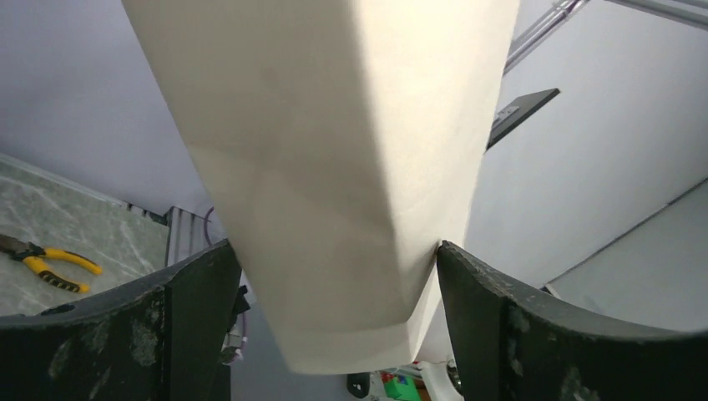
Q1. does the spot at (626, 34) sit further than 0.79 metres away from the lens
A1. yes

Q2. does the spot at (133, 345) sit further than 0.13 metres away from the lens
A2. no

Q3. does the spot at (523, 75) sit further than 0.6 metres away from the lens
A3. yes

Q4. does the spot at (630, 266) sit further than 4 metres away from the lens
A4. no

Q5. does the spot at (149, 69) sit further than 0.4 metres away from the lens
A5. yes

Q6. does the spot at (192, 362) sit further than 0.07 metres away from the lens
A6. yes

